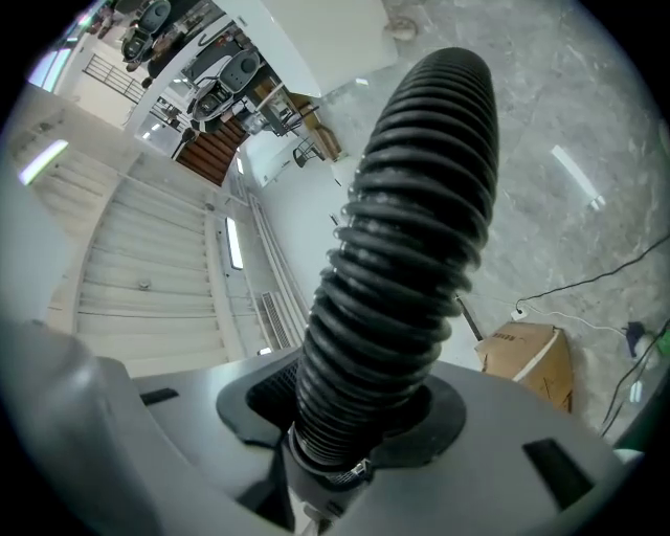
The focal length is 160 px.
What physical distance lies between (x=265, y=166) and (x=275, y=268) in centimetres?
411.3

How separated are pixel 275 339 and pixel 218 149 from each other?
458.4cm

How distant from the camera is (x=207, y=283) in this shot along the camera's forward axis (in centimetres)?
189.3

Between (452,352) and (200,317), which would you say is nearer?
(200,317)

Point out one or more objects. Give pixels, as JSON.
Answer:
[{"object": "ribbed hose", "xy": [408, 261]}]

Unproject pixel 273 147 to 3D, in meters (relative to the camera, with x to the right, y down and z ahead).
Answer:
(-2.369, -4.571, 4.792)

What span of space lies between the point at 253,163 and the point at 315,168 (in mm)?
3243

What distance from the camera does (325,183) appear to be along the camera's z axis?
3522 mm

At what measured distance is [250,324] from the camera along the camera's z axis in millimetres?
2170

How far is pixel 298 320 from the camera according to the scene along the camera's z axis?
2657 mm

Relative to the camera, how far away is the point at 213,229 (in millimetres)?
2286

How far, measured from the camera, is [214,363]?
136.7cm

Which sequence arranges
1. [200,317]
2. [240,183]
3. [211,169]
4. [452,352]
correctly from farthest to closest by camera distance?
[240,183], [211,169], [452,352], [200,317]

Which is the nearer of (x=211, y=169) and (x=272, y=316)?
(x=272, y=316)

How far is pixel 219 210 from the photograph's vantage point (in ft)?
9.558

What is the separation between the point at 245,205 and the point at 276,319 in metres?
2.951

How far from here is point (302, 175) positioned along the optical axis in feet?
12.735

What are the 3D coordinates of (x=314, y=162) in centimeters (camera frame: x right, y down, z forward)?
(-62.4, -292.1, 381.9)
